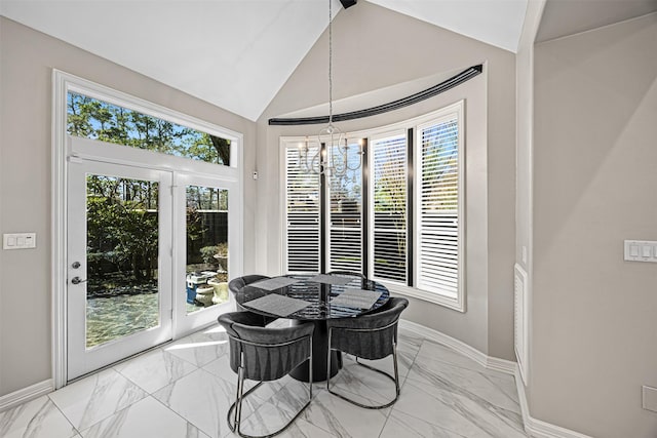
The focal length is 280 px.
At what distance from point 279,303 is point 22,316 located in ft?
6.57

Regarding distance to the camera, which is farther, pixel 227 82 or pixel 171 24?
pixel 227 82

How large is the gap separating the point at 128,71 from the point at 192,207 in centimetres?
156

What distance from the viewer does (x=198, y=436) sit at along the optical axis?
1858 millimetres

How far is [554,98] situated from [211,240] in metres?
3.79

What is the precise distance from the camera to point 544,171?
6.04 feet

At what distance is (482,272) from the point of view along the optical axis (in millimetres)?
2779

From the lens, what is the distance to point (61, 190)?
94.3 inches

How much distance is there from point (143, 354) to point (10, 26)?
10.0 ft

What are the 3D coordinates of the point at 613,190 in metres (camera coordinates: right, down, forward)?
(1.70, -0.17, 1.68)

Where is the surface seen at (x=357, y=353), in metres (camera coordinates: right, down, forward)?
(0.22, 1.03, 2.15)

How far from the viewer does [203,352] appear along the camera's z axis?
3.03 meters

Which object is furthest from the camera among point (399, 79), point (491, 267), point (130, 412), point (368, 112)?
point (368, 112)

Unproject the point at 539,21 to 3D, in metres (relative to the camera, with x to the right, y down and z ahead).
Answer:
(1.24, -1.17, 1.66)

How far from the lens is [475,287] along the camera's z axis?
287 centimetres

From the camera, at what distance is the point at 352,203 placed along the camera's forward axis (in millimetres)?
4113

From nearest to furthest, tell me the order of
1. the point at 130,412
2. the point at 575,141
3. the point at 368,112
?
the point at 575,141, the point at 130,412, the point at 368,112

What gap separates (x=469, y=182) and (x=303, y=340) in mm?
2240

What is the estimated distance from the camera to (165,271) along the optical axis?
325 cm

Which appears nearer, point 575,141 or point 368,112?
point 575,141

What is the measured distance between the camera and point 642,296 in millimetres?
1625

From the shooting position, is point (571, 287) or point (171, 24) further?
point (171, 24)

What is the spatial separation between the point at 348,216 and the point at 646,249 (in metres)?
2.96
